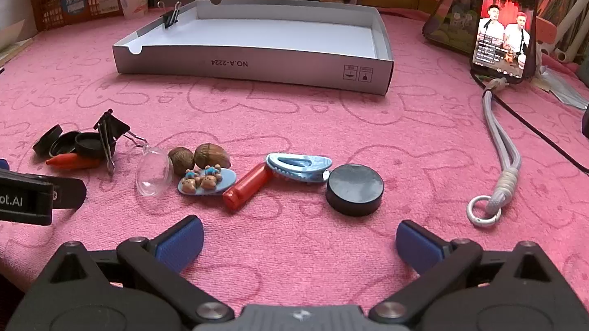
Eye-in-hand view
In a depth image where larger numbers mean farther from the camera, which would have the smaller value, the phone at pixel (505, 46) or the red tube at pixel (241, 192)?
the red tube
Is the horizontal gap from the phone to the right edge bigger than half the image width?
no
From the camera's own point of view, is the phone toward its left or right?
right
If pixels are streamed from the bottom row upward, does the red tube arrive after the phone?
no
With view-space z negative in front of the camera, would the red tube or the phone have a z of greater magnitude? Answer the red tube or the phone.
the phone
